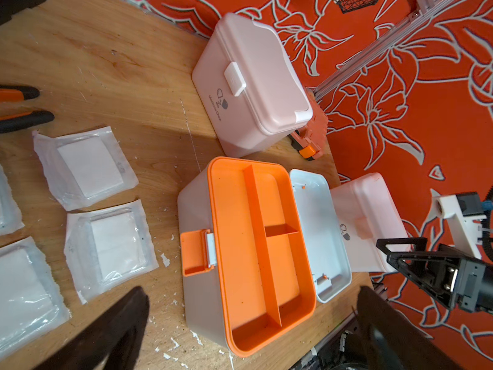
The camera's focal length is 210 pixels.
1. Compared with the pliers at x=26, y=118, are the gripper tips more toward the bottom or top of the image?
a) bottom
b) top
a)
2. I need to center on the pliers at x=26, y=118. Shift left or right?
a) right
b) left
b)
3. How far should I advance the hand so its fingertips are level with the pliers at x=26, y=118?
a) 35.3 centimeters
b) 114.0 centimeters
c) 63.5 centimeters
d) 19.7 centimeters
d)
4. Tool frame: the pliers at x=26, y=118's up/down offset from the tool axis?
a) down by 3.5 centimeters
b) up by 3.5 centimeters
b)
